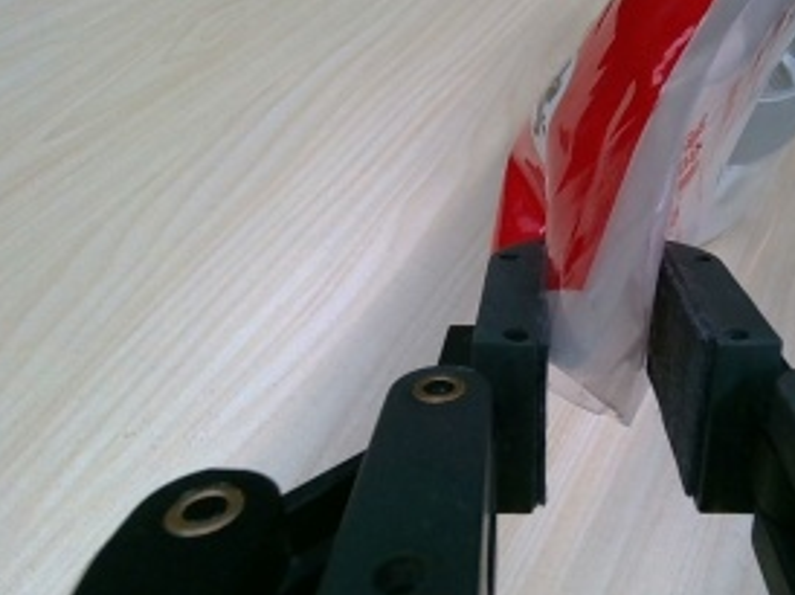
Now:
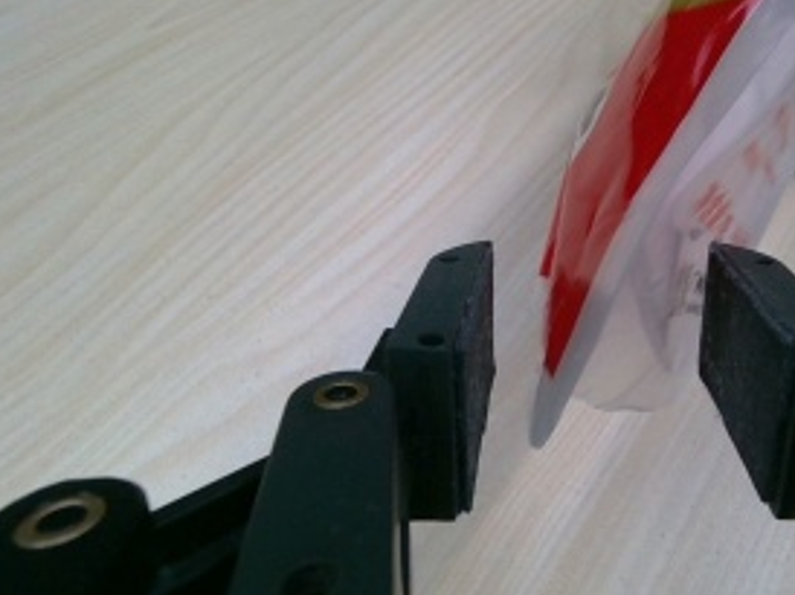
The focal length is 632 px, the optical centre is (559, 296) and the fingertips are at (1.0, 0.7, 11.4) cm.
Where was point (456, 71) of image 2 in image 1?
[363, 168]
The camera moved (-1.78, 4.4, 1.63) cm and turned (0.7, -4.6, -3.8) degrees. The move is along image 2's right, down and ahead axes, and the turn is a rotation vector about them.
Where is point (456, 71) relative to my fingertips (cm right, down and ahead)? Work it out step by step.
Same point in image 1: (363, 168)
Lens distortion: small
With the camera's turn undone = (363, 168) rotated by (-0.7, 4.6, 3.8) degrees = (426, 168)
Disparity in y = 168 − 71 = 97 px
Pixels from centre = 168 − 296 = -128 px
Depth = (focal length × move down − pixels from centre × move ahead) / disparity = (632 × 4.4 − (-128) × 1.63) / 97 = (2780.8 − (-208.64)) / 97 = 2989.44 / 97 = 30.8 cm
Right of the camera = (x − centre x) × depth / focal length = (456 − 559) × 30.8 / 632 = -5.0 cm
Down from the camera = (y − centre y) × depth / focal length = (71 − 296) × 30.8 / 632 = -11.0 cm
From the fingertips = (right, down, depth) − fingertips = (-5.0, -11.0, 30.8) − (1.0, 0.7, 11.4) = (-6.0, -11.7, 19.4) cm
Between the fingers? no
